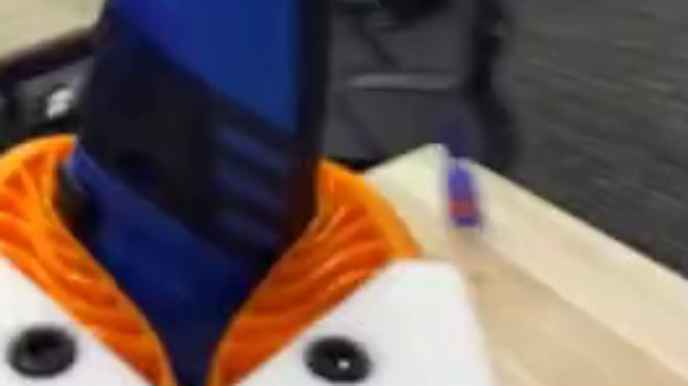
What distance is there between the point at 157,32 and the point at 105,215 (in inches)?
1.39

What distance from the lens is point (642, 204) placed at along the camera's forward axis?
2755 millimetres

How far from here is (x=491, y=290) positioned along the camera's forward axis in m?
0.888

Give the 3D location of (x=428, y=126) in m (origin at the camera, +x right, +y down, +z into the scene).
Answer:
(0.140, -0.116, 1.686)

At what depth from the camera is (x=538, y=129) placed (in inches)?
125.94

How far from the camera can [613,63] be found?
11.460ft

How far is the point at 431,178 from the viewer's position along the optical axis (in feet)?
3.541

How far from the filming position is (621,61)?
3.500m

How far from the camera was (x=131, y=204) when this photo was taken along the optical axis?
17.2 centimetres

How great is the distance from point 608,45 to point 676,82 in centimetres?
38.2

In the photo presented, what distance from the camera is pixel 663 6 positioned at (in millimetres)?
3838

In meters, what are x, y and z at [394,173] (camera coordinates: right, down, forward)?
(0.054, -0.023, 1.105)

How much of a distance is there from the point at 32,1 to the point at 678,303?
187.4cm

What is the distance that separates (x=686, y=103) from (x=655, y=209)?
607mm

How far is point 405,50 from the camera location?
9.632 feet

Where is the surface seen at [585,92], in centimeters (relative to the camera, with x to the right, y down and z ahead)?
(78.7, -34.4, 336.0)
